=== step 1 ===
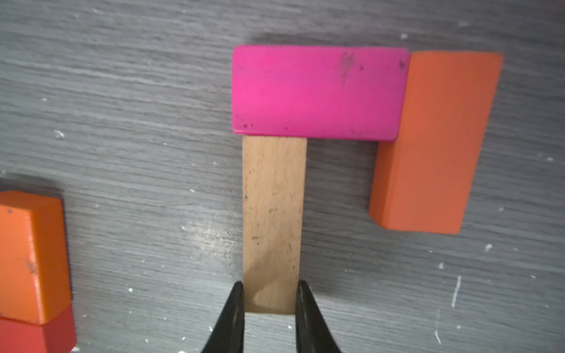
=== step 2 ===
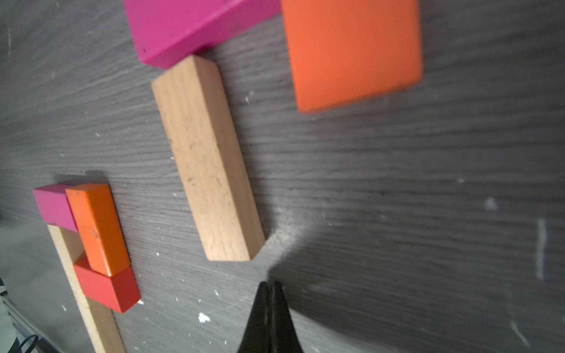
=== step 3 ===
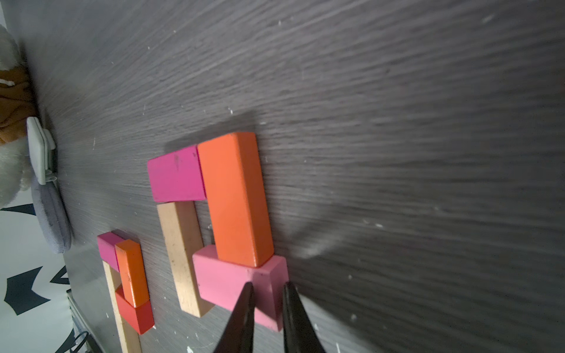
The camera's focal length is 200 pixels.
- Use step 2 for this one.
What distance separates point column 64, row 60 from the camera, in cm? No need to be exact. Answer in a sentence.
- The distance between the lens and point column 64, row 60 is 12 centimeters.
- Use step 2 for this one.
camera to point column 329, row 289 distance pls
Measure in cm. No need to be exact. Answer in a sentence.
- Measured from the camera, point column 329, row 289 is 8 centimeters away.
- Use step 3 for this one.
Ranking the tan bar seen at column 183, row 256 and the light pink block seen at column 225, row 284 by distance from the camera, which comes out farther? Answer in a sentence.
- Depth comparison of the tan bar seen at column 183, row 256 and the light pink block seen at column 225, row 284: the farther is the tan bar.
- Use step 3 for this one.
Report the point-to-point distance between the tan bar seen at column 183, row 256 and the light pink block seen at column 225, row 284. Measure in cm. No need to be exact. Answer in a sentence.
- The distance separating the tan bar seen at column 183, row 256 and the light pink block seen at column 225, row 284 is roughly 4 centimeters.
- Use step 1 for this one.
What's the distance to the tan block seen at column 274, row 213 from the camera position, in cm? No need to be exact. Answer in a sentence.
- The tan block seen at column 274, row 213 appears at a camera distance of 8 centimeters.
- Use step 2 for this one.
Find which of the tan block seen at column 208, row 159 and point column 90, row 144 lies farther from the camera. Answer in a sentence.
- Seen from the camera, of the tan block seen at column 208, row 159 and point column 90, row 144 the further one is point column 90, row 144.
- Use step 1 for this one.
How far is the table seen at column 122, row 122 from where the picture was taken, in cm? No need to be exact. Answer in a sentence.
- The range from the camera to the table seen at column 122, row 122 is 9 centimeters.
